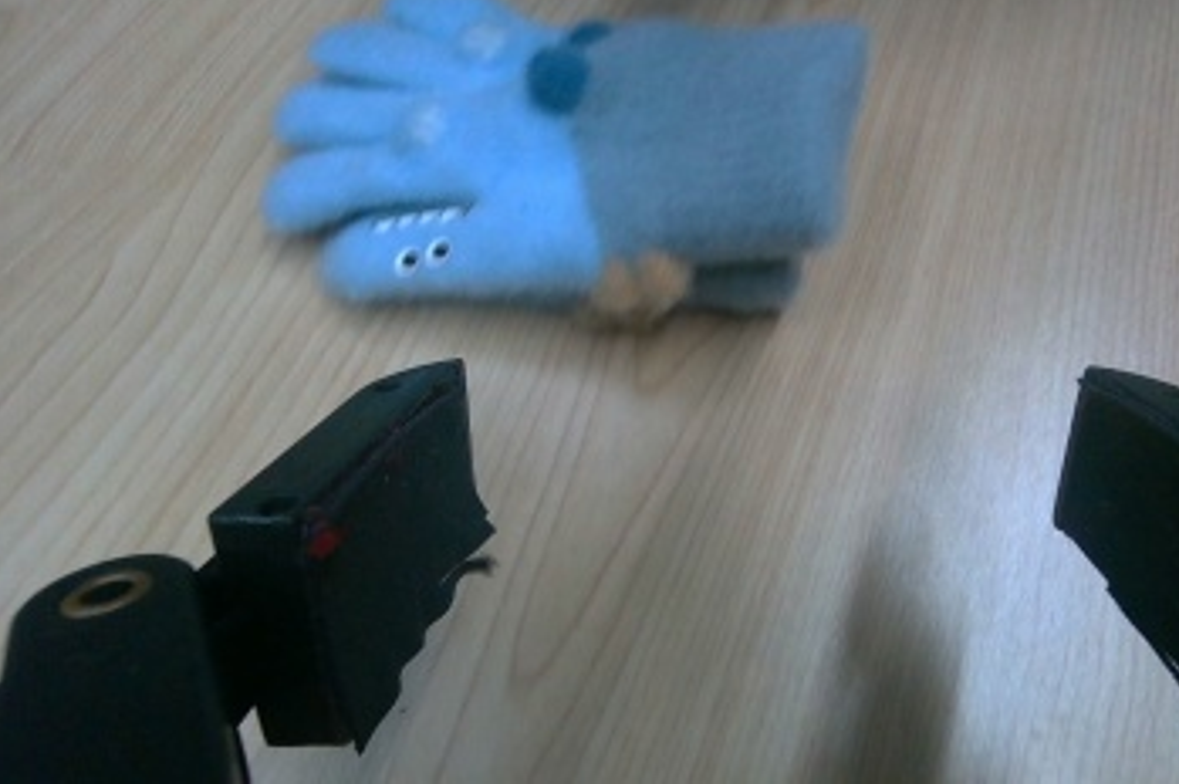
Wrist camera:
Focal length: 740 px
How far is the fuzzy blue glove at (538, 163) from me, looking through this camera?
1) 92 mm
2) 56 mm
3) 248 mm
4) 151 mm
4) 151 mm
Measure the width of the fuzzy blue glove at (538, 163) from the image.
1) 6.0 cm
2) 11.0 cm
1) 6.0 cm
